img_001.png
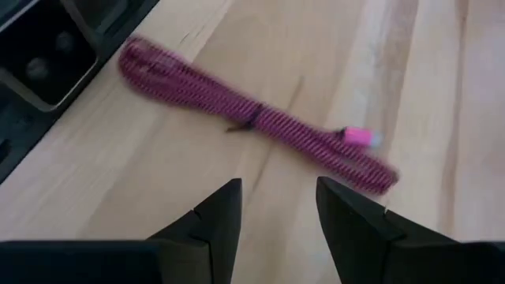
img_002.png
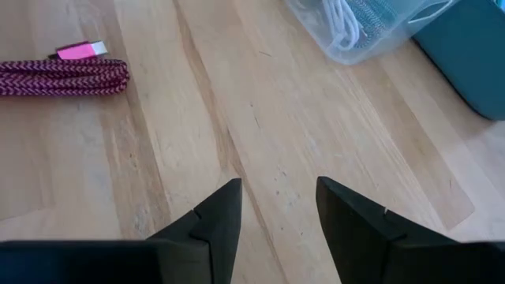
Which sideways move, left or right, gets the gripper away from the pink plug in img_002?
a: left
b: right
b
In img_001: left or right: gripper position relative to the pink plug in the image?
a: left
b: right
a
